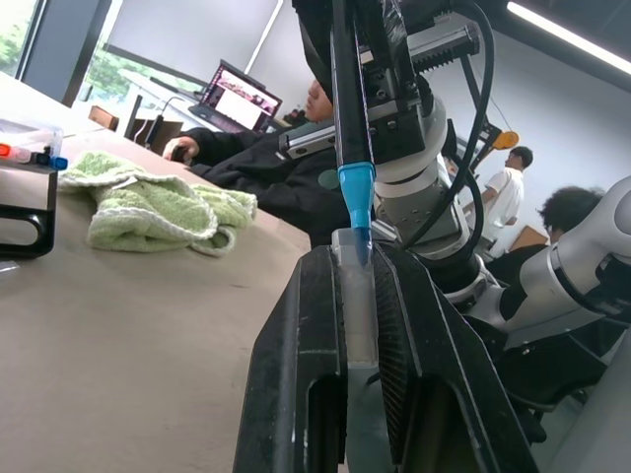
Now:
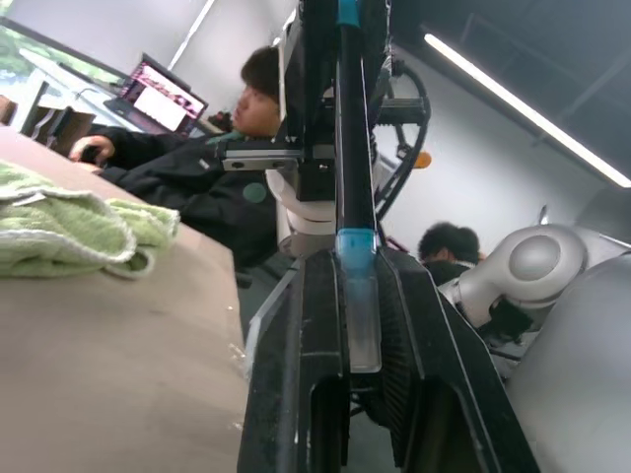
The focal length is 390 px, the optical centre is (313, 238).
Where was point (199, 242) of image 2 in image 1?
[277, 226]
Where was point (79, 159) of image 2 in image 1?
[170, 158]
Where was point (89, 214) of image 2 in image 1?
[175, 196]
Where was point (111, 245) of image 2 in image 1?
[196, 224]
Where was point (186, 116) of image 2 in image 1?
[262, 114]
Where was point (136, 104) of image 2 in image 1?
[217, 108]
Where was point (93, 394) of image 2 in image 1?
[182, 351]
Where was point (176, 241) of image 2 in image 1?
[256, 224]
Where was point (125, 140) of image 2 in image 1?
[208, 139]
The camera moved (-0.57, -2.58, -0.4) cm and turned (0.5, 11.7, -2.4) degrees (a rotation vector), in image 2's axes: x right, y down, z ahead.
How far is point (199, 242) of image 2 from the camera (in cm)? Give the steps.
Same point in image 1: (277, 226)
Lens distortion: small
Without the rotation = (277, 226) rotated by (-0.5, -11.7, 2.4) degrees = (194, 226)
Shift in y = 226 - 242 = -16 px
Pixels from centre = 226 - 238 = -12 px
Depth = (focal length * move down - pixels from centre * move ahead) / shift = (390 * (-2.58) - (-12) * (-0.4)) / (-16) = (-1006.2 - 4.8) / (-16) = -1011 / (-16) = 63.2 cm
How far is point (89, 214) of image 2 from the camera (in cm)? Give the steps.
Same point in image 1: (175, 196)
Lens distortion: small
Without the rotation = (175, 196) rotated by (-0.5, -11.7, 2.4) degrees = (79, 187)
Shift in y = 187 - 214 = -27 px
Pixels from centre = 187 - 238 = -51 px
Depth = (focal length * move down - pixels from centre * move ahead) / shift = (390 * (-2.58) - (-51) * (-0.4)) / (-27) = (-1006.2 - 20.4) / (-27) = -1026.6 / (-27) = 38.0 cm
